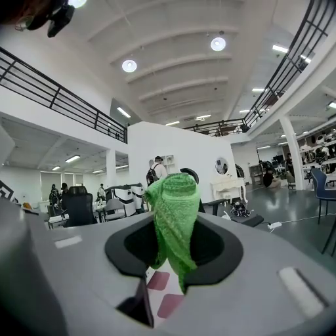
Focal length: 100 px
Between the surface at <268, 145> and the surface at <106, 136>, what's closest to the camera?
The surface at <106, 136>.
what is distance of the surface at <120, 216> to the camera
Give it in m. Round it.
Approx. 2.0 m.
For this image, is the camera closer to the surface at <151, 85> or not, when compared with the surface at <253, 139>? (yes/no)
No.
Find the distance between the surface at <114, 169> and the camera. Give it in m. Round it.
Approx. 3.2 m.
The surface at <268, 145> to the surface at <158, 154>, how far in m? Round it.
Approx. 6.6 m.
What's the distance from my viewpoint to the surface at <158, 154> in m? Round it.
Approx. 3.5 m.
